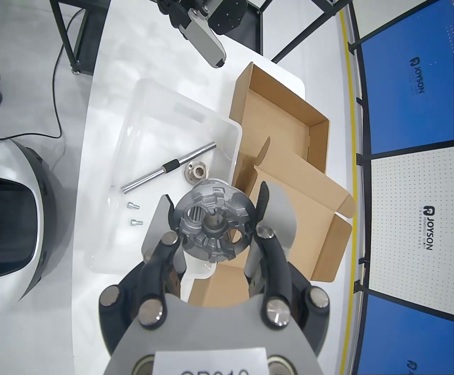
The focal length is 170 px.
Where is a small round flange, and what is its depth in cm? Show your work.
Position in the image: (195, 170)
Opposite edges: (184, 177), (205, 166)
Span in the image = sqrt((205 - 184)**2 + (177 - 166)**2) = 24 px
Real span ~ 5.4 cm
Depth = focal length * real span / span in the image = 170 * 5.4 / 24 = 38.3 cm
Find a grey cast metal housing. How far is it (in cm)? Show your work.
Position in the image: (212, 222)
Opposite edges: (187, 192), (242, 251)
Span in the image = sqrt((242 - 187)**2 + (251 - 192)**2) = 81 px
Real span ~ 5.3 cm
Depth = focal length * real span / span in the image = 170 * 5.3 / 81 = 11.1 cm
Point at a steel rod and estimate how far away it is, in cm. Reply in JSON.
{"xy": [168, 167], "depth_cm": 36.3}
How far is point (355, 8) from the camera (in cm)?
185.2
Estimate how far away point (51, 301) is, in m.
0.715
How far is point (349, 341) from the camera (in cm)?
165.7
